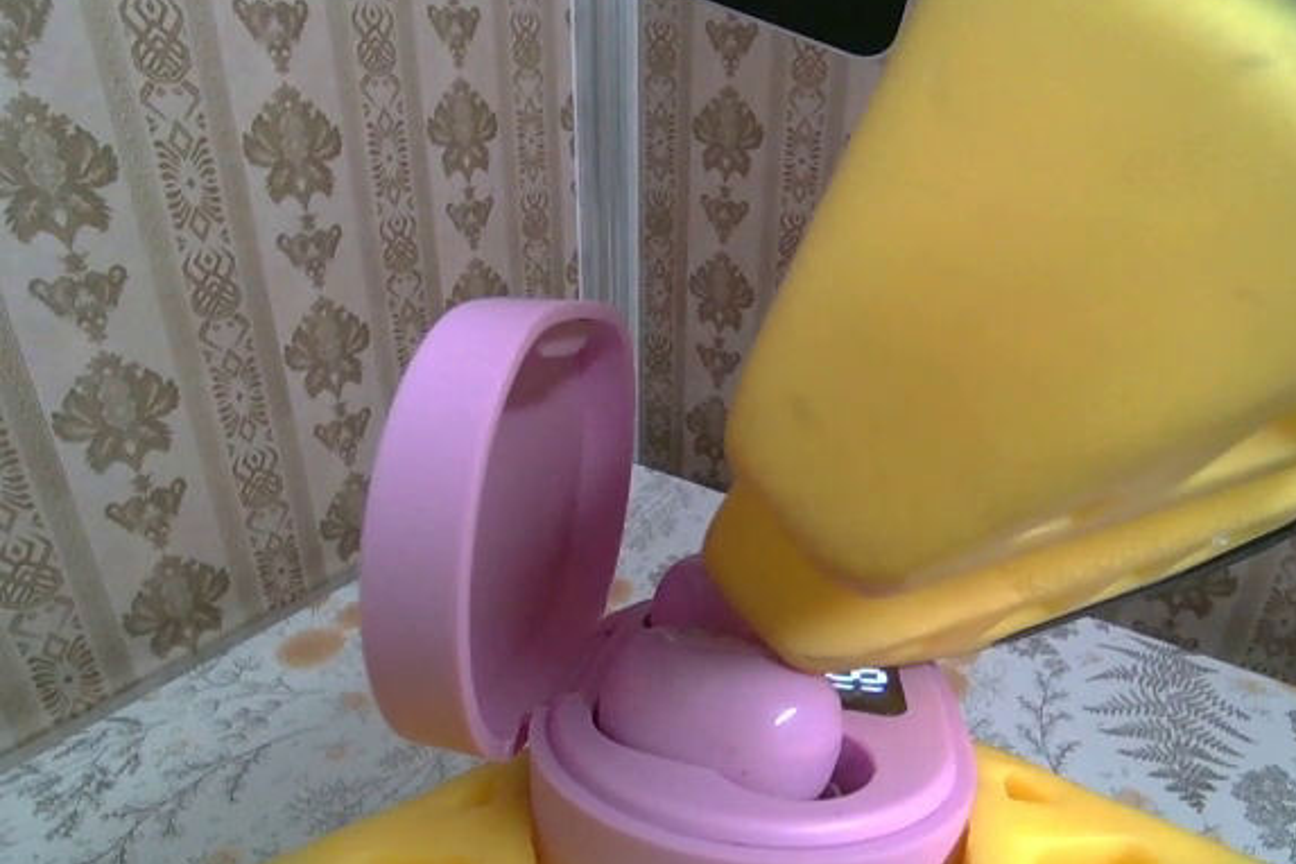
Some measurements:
Is the seated earbud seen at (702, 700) positioned on the right or on the left of the lid, as seen in the image?
(a) left
(b) right
b
Relative to the photo, should the seated earbud be pushed down or up so it arrives at the lid?
(a) up
(b) down
a
